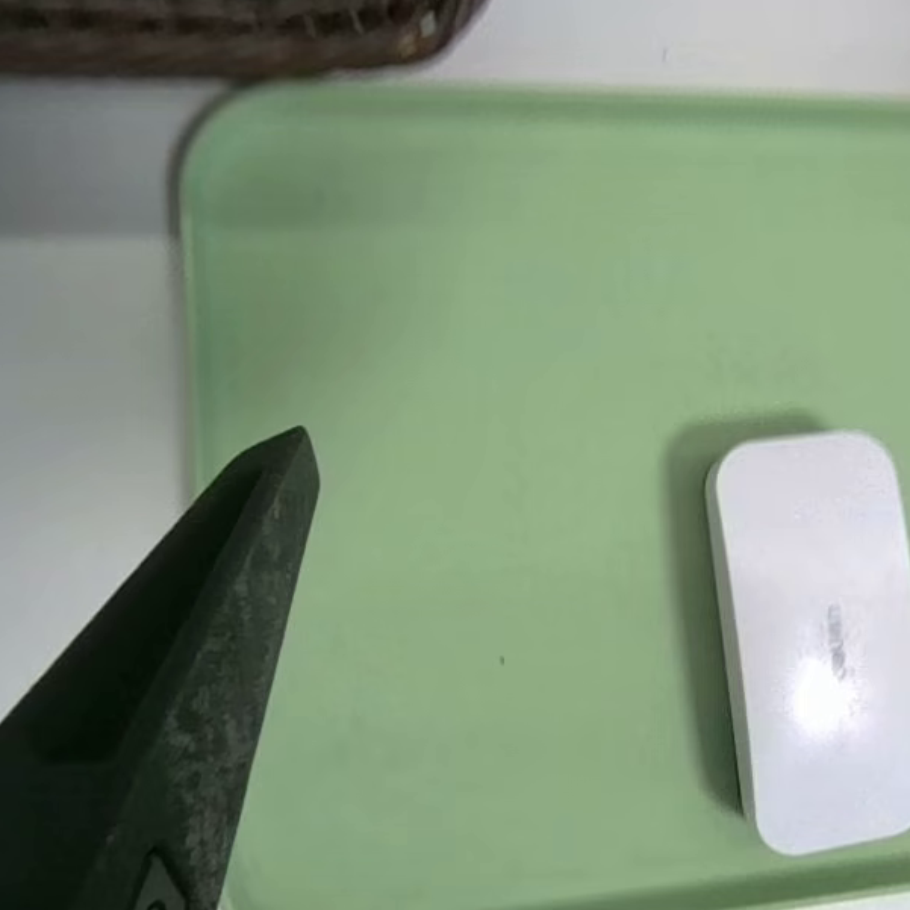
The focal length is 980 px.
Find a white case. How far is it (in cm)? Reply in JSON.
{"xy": [821, 638], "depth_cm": 30.0}
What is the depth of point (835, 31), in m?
0.347
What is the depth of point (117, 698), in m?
0.081
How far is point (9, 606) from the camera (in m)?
0.287
